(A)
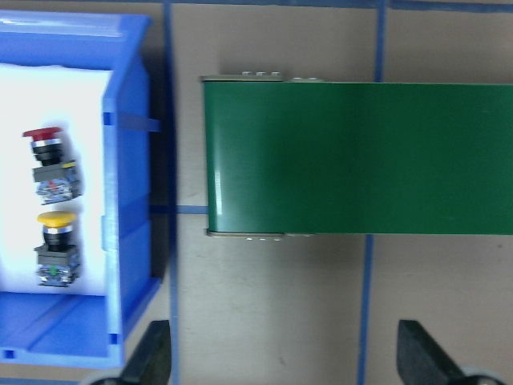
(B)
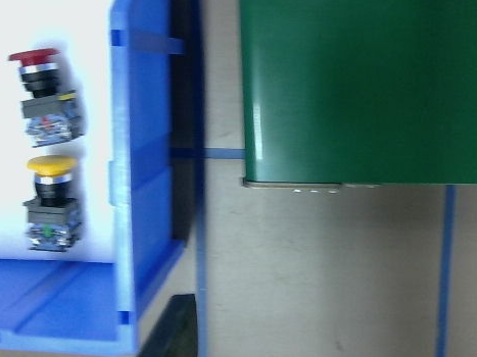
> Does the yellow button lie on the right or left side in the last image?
left
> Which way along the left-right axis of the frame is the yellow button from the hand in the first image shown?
left
